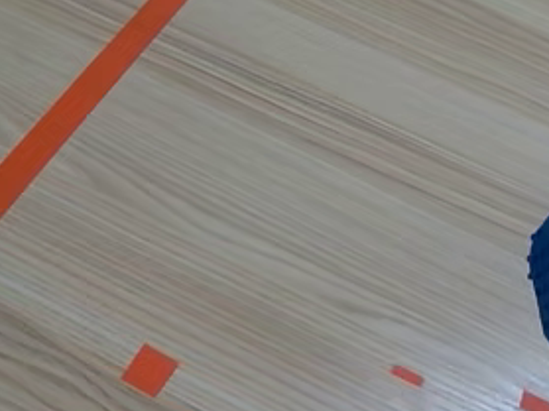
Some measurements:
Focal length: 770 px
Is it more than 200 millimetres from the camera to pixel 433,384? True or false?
True
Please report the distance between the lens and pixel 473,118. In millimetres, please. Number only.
454
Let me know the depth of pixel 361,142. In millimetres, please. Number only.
434
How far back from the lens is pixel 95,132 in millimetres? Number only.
417
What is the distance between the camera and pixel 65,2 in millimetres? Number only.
463
